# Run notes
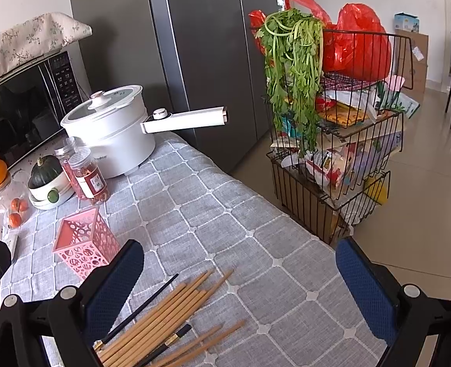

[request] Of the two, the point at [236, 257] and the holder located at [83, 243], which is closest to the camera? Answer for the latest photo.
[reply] The holder located at [83, 243]
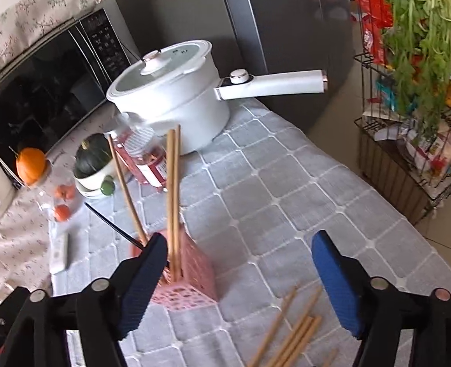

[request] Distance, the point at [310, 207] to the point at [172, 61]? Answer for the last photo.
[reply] 36.8cm
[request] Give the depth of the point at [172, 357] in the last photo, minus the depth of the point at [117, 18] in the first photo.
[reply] -35.6cm
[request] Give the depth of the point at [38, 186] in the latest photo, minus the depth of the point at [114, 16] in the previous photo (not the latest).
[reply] -18.0cm
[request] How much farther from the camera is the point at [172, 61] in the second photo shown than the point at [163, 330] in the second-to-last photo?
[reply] 15.9cm
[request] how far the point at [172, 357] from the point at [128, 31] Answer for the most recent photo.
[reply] 104.3cm
